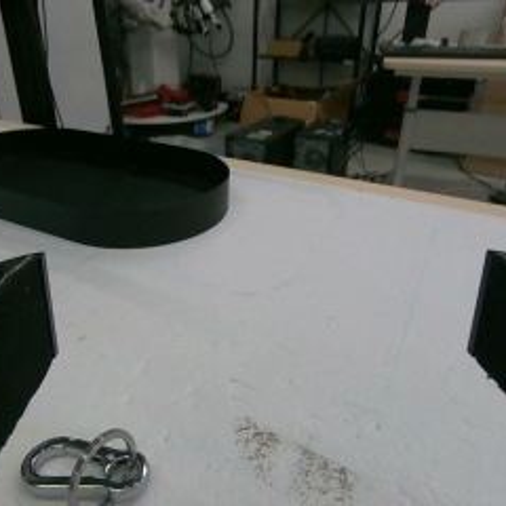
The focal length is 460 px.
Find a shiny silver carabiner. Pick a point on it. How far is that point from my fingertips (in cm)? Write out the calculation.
Where the fingertips would meet: pixel (248, 279), depth ≈ 11.2 cm
Shiny silver carabiner: pixel (108, 479), depth ≈ 16.7 cm
Forward = object depth − fingertip depth = 16.7 − 11.2 = 5.5 cm
Right of the fingertips ≈ -4.7 cm
Down from the fingertips ≈ 7.7 cm
Total distance = √(forward² + right² + down²) = √(5.5² + (-4.7)² + 7.7²) = 10.6 cm
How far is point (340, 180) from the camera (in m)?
0.48
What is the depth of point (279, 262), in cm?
31.8
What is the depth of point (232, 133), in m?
1.71
